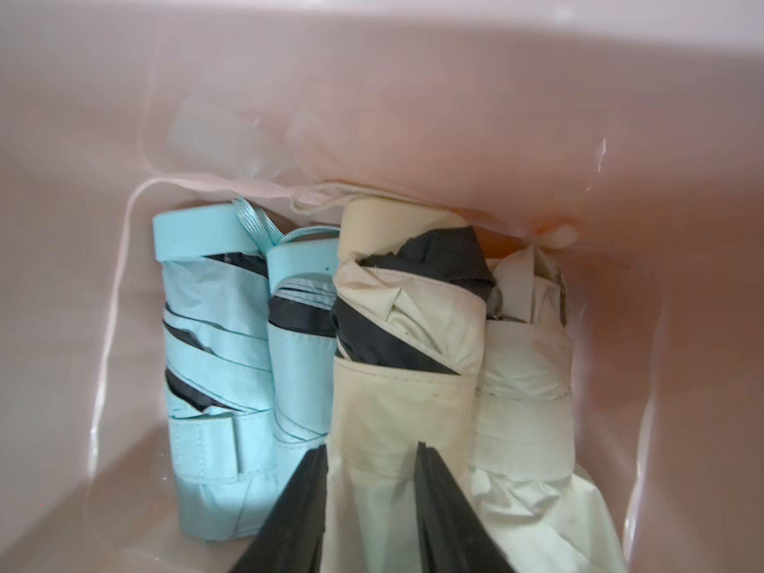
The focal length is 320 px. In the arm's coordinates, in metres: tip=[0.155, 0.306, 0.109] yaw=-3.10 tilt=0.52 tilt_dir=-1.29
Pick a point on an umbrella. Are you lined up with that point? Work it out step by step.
Umbrella: pixel (540, 506)
Going straight down, the gripper lands at: (376, 465)
Error right in the image ≈ 0.059 m
Error up in the image ≈ -0.027 m
Image right, in the arm's axes = (cos(yaw), sin(yaw)) = (cos(-3.10), sin(-3.10)) = (-0.999, -0.042)
Image up, in the arm's axes = (-sin(yaw), cos(yaw)) = (0.042, -0.999)
Move = error right · image right + error up · image up = 0.059 · (-0.999, -0.042) + (-0.027) · (0.042, -0.999) = (-0.060, 0.024) m
New position = tip + move = (0.155, 0.306) + (-0.060, 0.024) = (0.095, 0.330) m
Length of the move = √((-0.060)² + 0.024²) = 0.065 m
Lined up (within 0.02 m)? 0.065 ≥ 0.02, so no
